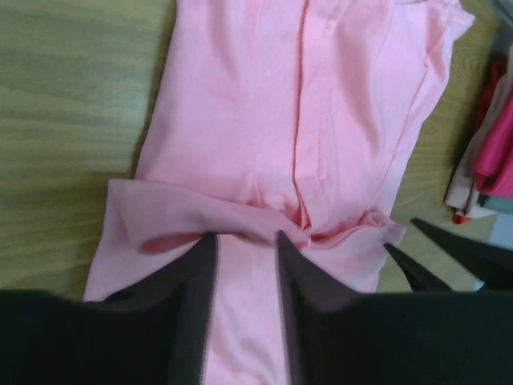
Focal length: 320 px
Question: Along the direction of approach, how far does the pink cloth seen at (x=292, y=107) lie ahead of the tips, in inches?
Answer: Approx. 3.5 inches.

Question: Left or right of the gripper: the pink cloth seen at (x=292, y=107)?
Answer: Looks like right.

